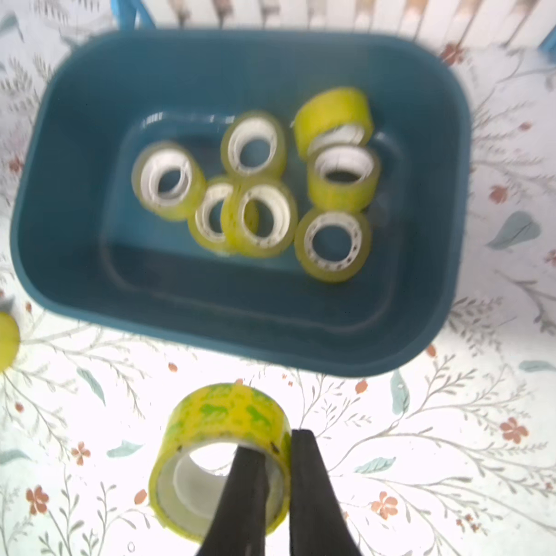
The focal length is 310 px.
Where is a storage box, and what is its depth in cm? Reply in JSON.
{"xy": [37, 241], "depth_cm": 19.1}
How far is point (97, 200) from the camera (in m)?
0.235
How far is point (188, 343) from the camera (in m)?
0.160
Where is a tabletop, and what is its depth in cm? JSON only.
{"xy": [510, 433], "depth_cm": 19.0}
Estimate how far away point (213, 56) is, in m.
0.193
